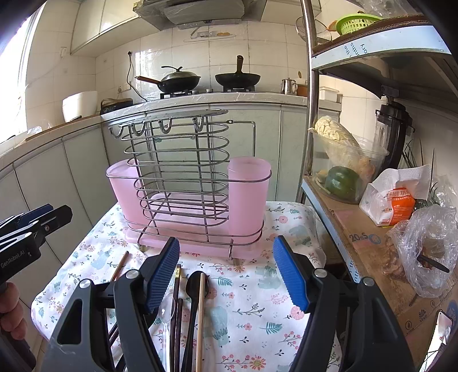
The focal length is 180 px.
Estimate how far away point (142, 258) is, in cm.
29.3
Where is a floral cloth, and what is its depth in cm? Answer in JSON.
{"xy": [253, 327], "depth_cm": 18.6}
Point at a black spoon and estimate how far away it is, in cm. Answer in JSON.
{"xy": [193, 284], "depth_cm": 24.5}
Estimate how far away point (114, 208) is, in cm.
42.8
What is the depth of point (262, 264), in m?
0.288
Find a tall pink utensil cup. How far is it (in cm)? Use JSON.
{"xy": [247, 197], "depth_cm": 23.6}
